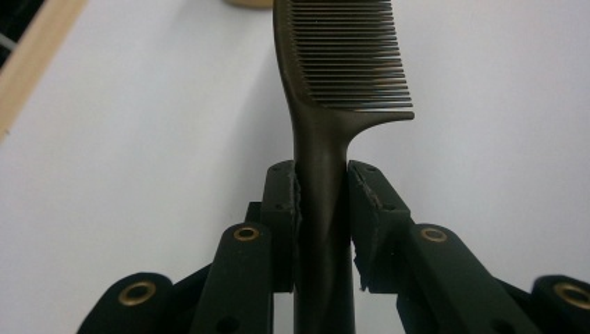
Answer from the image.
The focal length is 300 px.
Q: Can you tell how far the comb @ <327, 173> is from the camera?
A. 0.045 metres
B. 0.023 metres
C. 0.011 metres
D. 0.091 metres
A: D.
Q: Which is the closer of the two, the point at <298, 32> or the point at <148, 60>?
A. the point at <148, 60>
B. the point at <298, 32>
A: B.
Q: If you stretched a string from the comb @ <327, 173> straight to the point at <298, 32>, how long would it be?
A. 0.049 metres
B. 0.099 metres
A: A.
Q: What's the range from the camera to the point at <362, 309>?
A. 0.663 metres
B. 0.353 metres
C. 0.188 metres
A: C.
